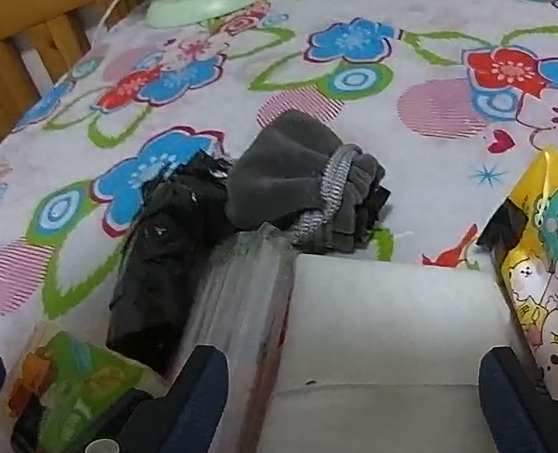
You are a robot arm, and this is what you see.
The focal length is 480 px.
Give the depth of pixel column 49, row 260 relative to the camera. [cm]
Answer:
Estimated at 25cm.
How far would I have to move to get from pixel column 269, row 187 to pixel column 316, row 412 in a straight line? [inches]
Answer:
Estimated: 4in.
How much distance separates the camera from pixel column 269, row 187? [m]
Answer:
Depth: 0.18m.
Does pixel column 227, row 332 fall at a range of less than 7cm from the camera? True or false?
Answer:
false
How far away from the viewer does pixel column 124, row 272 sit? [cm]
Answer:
The depth is 18cm.
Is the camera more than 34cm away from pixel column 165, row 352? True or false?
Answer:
false
